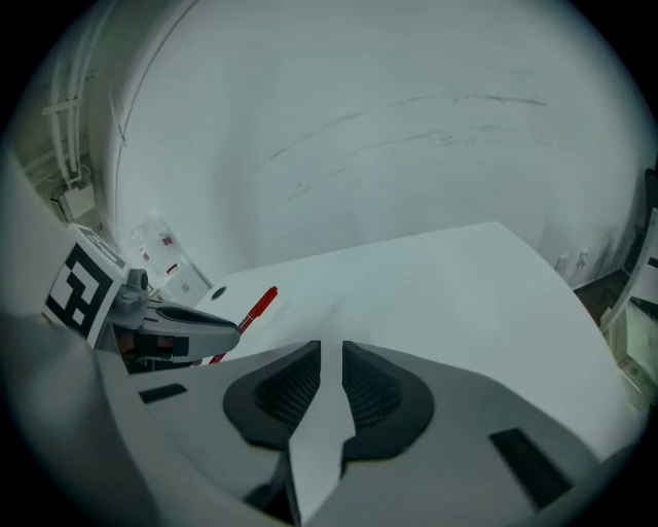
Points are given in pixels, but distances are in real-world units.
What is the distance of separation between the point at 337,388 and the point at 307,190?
54.6 cm

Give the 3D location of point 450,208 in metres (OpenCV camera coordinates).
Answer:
(0.389, -0.181, 0.410)

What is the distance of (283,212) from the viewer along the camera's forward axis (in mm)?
586

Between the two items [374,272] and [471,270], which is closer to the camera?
[471,270]

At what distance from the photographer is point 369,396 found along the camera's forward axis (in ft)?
0.232

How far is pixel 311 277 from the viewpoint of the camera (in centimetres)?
33.2

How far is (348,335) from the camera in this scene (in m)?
0.190

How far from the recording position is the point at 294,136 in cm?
41.0

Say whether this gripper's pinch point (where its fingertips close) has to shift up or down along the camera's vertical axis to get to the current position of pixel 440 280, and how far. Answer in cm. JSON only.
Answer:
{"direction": "up", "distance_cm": 3.0}

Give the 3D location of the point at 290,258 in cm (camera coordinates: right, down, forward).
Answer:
(-18.4, -2.7, 71.1)

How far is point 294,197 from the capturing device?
0.537 m

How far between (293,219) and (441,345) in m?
0.589

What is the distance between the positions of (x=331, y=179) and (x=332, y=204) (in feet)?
0.274

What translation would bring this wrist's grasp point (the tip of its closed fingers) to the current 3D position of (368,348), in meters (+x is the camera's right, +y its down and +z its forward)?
(0.033, 0.003, -0.012)

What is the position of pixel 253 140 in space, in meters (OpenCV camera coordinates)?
(-0.274, -0.446, 0.437)

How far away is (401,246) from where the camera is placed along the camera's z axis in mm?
302

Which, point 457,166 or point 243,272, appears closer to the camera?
point 457,166

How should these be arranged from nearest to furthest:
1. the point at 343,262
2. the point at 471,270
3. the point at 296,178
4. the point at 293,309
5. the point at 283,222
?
the point at 471,270 → the point at 293,309 → the point at 343,262 → the point at 296,178 → the point at 283,222

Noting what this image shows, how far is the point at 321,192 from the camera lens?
1.656 feet

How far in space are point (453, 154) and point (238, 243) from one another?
97.1 cm

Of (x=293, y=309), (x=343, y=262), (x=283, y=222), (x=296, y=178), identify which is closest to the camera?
(x=293, y=309)

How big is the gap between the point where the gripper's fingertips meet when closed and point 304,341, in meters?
0.117

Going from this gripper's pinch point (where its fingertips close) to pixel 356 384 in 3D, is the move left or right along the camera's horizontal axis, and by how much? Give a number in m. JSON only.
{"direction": "right", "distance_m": 0.024}

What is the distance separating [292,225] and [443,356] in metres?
0.608

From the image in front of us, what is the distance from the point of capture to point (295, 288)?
0.318m

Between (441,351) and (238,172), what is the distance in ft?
2.565
